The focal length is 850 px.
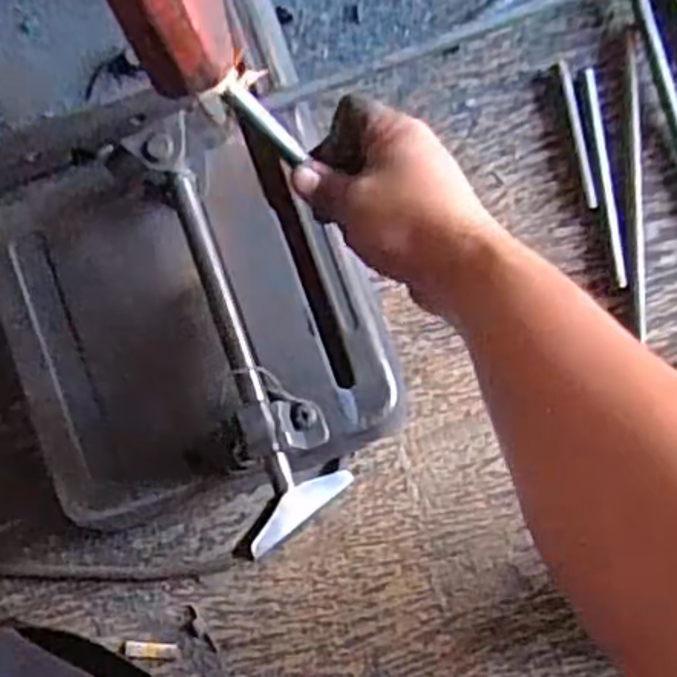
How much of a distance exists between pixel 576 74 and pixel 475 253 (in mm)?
348

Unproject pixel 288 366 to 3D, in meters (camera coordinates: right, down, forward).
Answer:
(-0.034, 0.022, 0.598)

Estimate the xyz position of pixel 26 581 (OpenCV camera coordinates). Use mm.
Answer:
(-248, 194, 659)

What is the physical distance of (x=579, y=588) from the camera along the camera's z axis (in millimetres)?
304

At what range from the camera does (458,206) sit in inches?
16.11

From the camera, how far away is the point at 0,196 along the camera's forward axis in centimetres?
63.0

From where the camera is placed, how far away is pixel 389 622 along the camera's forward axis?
0.629m

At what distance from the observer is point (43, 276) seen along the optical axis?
2.057ft

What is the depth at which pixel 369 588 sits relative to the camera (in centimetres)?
63.5

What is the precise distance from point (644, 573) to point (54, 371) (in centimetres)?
46.1

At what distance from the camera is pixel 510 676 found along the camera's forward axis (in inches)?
24.20

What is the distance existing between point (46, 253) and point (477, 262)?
1.182 feet

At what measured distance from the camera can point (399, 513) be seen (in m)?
0.643

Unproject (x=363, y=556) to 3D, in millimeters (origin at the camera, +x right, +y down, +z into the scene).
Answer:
(20, 170, 639)

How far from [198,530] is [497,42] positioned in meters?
0.442

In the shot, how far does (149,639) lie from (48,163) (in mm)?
358

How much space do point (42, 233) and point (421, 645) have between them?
1.347 feet

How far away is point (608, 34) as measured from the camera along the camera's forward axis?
0.685 metres

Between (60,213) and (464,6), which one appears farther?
(464,6)
